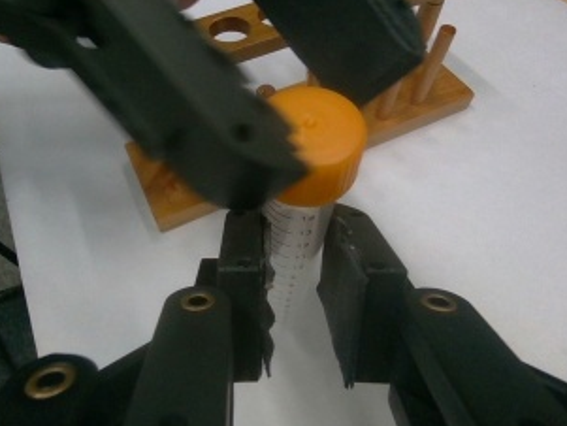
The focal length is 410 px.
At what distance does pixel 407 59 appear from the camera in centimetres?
8.4

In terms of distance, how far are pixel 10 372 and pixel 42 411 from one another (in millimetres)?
279

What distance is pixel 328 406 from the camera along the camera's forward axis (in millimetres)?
195

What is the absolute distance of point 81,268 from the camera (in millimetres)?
228

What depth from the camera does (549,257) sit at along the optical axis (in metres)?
0.246

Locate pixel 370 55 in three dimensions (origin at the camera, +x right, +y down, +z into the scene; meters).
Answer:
(0.018, -0.033, 0.087)

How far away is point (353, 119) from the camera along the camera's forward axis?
0.201 ft

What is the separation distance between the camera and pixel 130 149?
25.9cm

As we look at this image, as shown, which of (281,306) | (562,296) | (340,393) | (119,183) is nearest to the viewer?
(281,306)

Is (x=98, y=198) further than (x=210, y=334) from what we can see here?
Yes

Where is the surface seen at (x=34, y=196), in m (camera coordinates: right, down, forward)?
(-0.161, -0.010, 0.253)

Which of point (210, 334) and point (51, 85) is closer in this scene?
point (210, 334)

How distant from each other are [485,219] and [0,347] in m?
0.334

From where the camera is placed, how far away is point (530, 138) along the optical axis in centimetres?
29.9

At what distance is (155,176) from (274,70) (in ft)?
0.464

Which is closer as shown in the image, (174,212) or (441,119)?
(174,212)

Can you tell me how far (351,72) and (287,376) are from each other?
0.514 feet

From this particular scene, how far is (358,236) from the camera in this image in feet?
0.278

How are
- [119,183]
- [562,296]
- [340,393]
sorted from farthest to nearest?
[119,183] → [562,296] → [340,393]

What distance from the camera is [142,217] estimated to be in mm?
248

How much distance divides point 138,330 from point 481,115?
0.906 ft

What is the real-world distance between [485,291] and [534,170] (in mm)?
103

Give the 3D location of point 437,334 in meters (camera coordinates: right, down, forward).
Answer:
(0.023, 0.018, 0.064)
